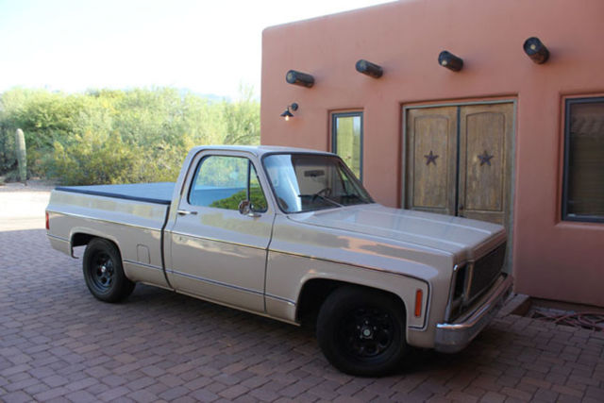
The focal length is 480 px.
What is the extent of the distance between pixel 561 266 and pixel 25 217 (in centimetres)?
1270

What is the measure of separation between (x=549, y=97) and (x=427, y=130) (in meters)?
1.62

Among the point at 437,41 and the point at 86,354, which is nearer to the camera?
the point at 86,354

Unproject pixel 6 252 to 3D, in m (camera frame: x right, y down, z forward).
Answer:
(-5.09, 0.88, 8.28)

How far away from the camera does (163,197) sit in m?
5.24

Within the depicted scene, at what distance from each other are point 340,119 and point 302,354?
14.6 ft

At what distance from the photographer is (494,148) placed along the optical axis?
6391 mm

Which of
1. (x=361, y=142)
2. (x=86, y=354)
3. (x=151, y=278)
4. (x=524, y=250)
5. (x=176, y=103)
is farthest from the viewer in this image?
(x=176, y=103)

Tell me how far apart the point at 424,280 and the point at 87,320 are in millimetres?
3589

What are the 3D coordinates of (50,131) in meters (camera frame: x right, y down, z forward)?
(-15.29, -4.25, 29.28)

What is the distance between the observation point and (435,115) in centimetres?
682

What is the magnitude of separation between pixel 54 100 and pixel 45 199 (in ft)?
52.4

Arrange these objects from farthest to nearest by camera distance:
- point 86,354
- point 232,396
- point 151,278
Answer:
1. point 151,278
2. point 86,354
3. point 232,396

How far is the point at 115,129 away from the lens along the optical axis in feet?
79.8

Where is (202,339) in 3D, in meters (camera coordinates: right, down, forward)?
(-0.95, 1.31, 4.59)

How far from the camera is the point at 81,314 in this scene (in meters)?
5.21

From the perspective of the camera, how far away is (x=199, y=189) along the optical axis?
4.77 meters

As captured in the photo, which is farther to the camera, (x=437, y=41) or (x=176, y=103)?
(x=176, y=103)

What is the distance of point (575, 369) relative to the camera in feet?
13.4

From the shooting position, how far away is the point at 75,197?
5.81 metres

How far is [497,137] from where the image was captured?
6344 mm

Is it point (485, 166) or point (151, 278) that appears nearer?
point (151, 278)

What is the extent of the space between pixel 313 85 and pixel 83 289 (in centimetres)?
459
